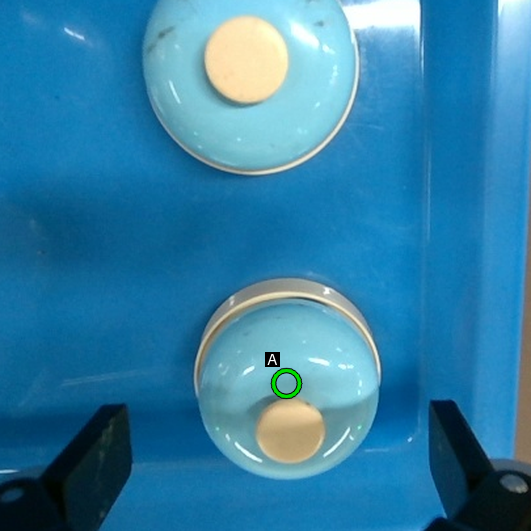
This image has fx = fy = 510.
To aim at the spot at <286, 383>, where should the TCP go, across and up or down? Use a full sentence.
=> The sideways and vertical offset from the gripper's axis to the spot at <286, 383> is 0.1 inches to the right and 0.6 inches up.
